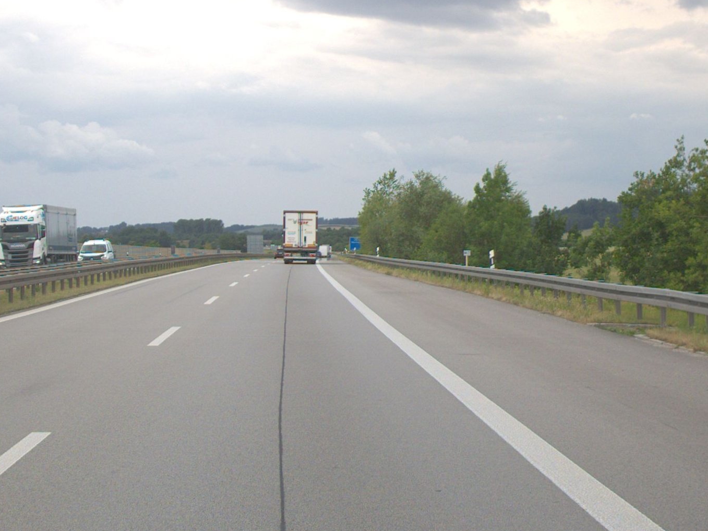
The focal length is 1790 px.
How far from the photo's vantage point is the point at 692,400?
57.6 feet

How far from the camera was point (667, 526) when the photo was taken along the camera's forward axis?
9.70 metres

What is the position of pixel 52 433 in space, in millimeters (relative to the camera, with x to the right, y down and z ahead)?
(-2329, 1291, 13730)

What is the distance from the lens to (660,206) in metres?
44.1

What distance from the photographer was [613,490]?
11.1 meters

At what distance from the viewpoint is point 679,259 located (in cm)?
4242

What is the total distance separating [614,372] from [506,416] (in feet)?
18.9

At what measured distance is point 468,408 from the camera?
16.3 metres

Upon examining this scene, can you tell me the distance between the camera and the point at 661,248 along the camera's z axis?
144 feet

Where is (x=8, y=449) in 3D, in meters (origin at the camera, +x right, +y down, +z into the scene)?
(-2.46, 1.30, 12.63)

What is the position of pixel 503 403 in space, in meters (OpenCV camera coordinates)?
(1.40, 1.29, 16.85)

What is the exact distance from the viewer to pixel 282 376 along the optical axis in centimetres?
1957

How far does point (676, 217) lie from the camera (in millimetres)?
43305

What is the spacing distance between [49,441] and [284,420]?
241 centimetres
